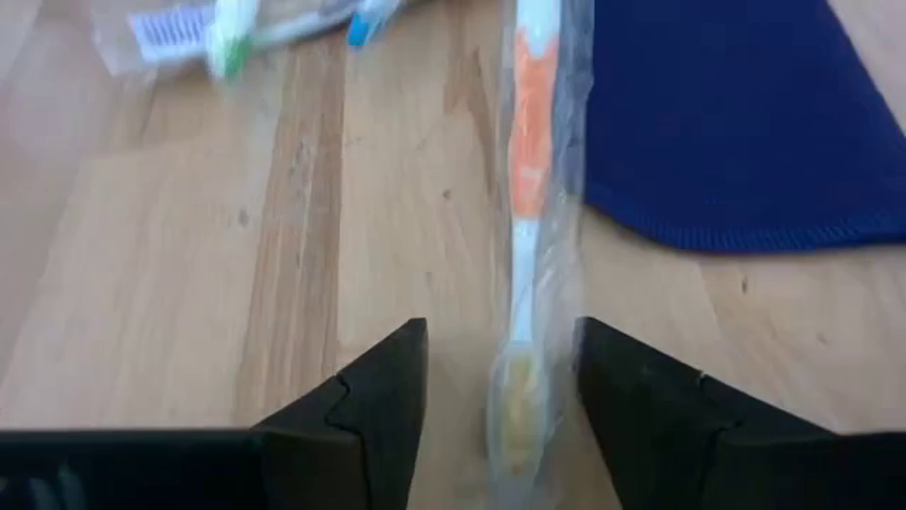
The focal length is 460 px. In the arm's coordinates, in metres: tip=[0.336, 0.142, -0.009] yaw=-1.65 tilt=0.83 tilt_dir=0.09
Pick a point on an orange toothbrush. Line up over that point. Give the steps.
Orange toothbrush: at (534, 225)
Spot straight below the gripper: (499, 335)
Gap right in the picture ≈ 0.010 m
Gap up in the picture ≈ 0.027 m
Picture right, in the arm's axes = (cos(yaw), sin(yaw)) = (cos(-1.65), sin(-1.65)) = (-0.079, -0.997)
Picture up, in the arm's axes = (-sin(yaw), cos(yaw)) = (0.997, -0.079)
Move = gap right × picture right + gap up × picture up = 0.010 × (-0.079, -0.997) + 0.027 × (0.997, -0.079) = (0.026, -0.012) m
New position = tip + move = (0.336, 0.142) + (0.026, -0.012) = (0.362, 0.130) m
Length of the move = √(0.026² + (-0.012)²) = 0.029 m
Lined up before moving (within 0.02 m)? 0.029 ≥ 0.02, so no
